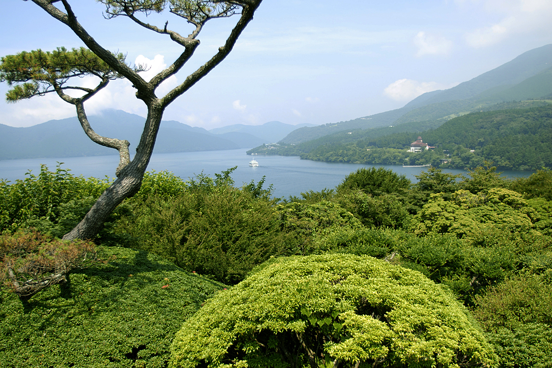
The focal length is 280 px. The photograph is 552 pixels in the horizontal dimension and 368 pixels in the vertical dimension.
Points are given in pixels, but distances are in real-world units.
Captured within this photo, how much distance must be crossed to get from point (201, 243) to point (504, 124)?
95.1 meters

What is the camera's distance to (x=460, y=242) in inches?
203

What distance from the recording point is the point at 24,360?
97.3 inches

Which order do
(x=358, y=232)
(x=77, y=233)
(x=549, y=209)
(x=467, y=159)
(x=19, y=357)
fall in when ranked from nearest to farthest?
(x=19, y=357) < (x=77, y=233) < (x=358, y=232) < (x=549, y=209) < (x=467, y=159)

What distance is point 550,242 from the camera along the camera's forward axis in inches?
207

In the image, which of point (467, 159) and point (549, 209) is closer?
point (549, 209)

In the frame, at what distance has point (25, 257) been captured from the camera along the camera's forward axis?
137 inches

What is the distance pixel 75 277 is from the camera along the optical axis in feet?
11.4

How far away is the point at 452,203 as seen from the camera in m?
8.28

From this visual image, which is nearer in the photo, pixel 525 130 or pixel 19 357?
pixel 19 357

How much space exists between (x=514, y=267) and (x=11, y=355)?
6263 millimetres

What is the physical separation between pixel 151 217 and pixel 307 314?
14.4 feet

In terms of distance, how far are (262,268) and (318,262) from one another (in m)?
1.04

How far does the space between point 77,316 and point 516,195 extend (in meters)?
9.73

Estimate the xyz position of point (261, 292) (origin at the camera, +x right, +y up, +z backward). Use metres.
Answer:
(-0.14, -1.05, -2.76)

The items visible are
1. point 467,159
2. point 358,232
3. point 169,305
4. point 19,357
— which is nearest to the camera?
point 19,357

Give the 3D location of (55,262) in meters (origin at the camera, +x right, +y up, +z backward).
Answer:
(-2.41, -0.86, -3.09)

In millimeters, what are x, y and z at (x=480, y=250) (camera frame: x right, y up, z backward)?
(3385, -1109, -4691)

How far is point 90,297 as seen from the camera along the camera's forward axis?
10.6ft

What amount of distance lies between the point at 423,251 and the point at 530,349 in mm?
2215

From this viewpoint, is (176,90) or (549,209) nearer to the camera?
(176,90)

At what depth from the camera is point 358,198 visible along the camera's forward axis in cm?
904

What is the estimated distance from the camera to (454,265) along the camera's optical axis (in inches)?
182
